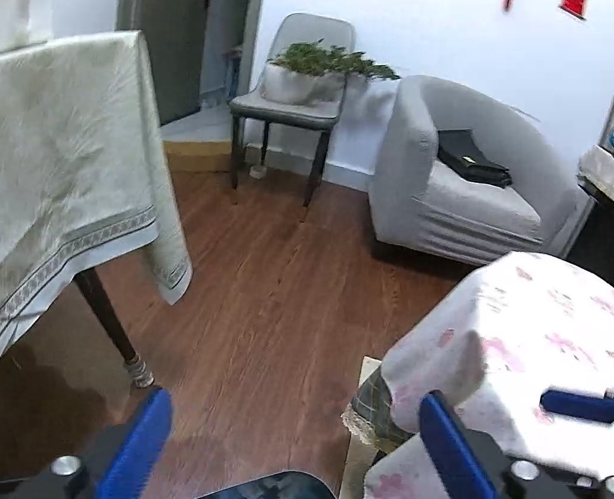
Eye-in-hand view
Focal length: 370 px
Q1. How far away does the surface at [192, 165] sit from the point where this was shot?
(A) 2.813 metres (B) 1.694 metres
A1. B

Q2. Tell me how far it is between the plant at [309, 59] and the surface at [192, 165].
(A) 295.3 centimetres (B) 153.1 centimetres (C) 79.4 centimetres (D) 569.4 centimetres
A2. C

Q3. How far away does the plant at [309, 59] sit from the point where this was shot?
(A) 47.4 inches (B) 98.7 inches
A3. A

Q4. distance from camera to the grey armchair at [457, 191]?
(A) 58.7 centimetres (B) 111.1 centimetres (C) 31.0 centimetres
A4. B

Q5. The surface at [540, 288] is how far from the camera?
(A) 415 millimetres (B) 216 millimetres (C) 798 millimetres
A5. A

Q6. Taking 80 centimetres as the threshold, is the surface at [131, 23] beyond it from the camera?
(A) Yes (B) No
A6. A

